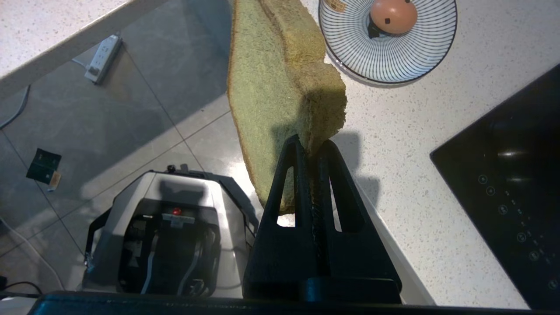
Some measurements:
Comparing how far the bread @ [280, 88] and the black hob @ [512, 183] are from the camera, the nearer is the bread.
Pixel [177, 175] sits 97cm from the camera.
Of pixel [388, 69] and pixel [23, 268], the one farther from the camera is pixel [23, 268].
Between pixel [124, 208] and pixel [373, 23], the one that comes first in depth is pixel [373, 23].
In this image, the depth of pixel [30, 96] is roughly 119cm.
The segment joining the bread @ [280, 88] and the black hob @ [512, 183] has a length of 41cm.
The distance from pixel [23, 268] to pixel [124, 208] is 63cm.
